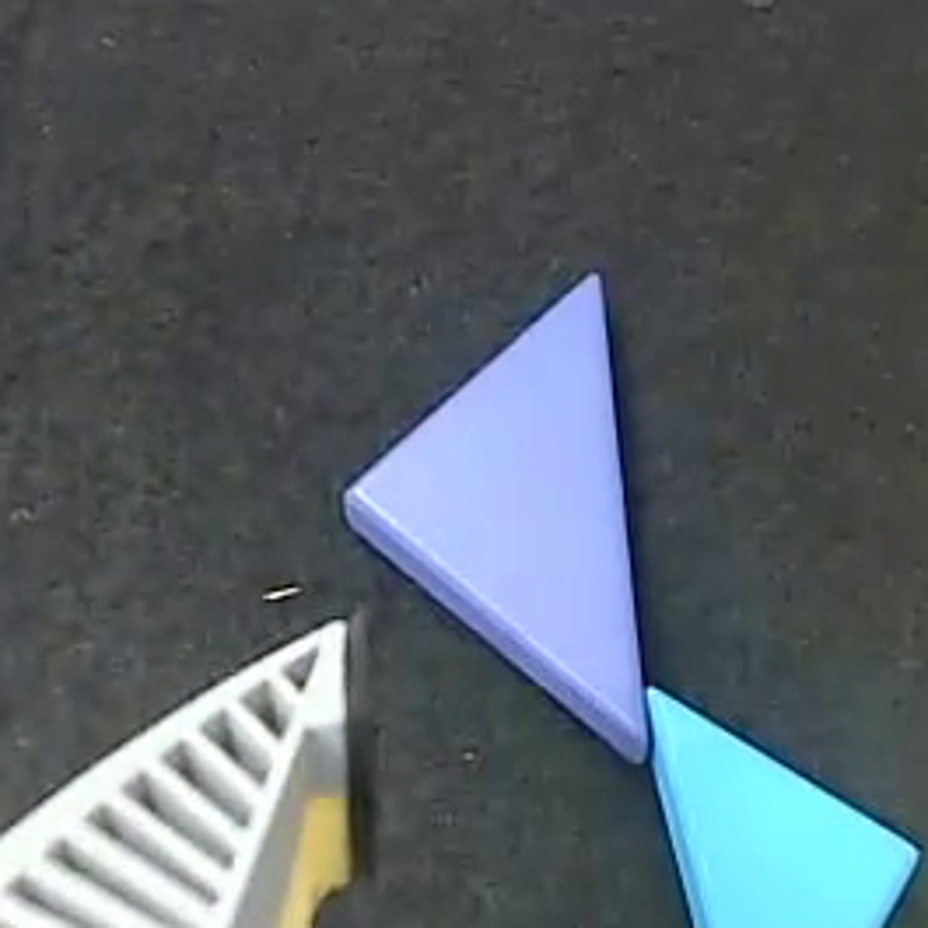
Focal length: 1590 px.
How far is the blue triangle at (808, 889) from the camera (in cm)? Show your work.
Actual span ≈ 2.6 cm
Edge pixels: (690, 921), (920, 860)
Span in the image = sqrt((920 - 690)^2 + (921 - 860)^2) = 238 px
Distance = focal length * actual span / span in the image = 1590 * 2.6 / 238 = 17.4 cm
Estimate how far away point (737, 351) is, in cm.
21.5
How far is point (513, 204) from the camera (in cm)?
22.9
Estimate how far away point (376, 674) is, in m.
0.19
